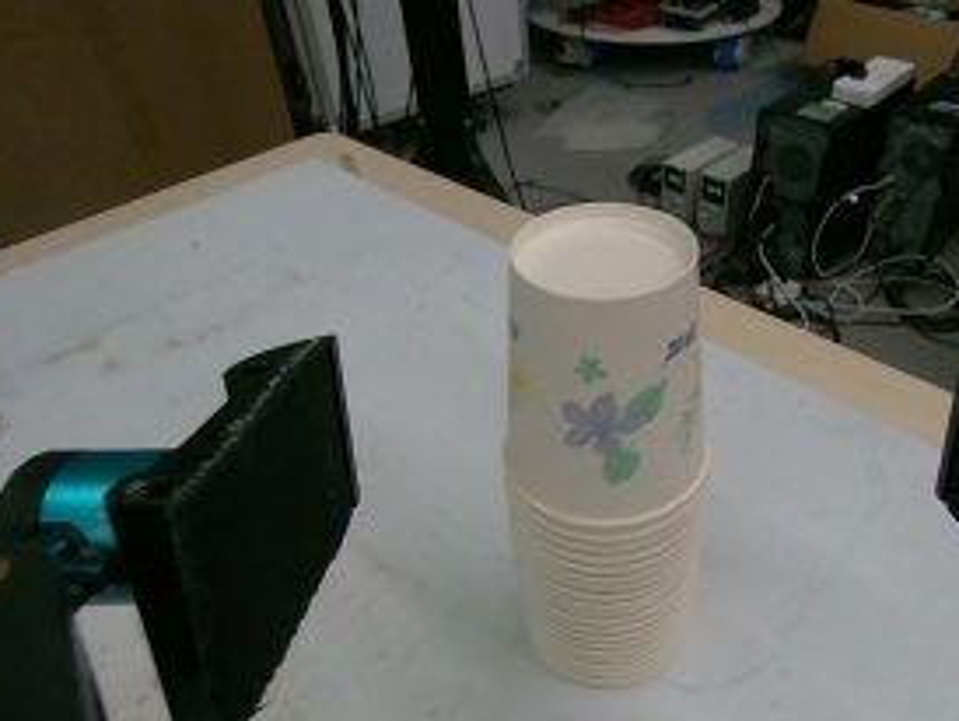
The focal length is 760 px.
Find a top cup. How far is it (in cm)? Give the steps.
Position in the image: (607, 449)
Edges: (603, 204), (603, 516)
Apparent span = 516 − 204 = 312 px
Actual span ≈ 9.5 cm
Depth = focal length × actual span / apparent span = 760 × 9.5 / 312 = 23.1 cm
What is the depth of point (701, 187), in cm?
184.5
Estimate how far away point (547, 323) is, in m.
0.203
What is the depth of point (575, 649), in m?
0.294
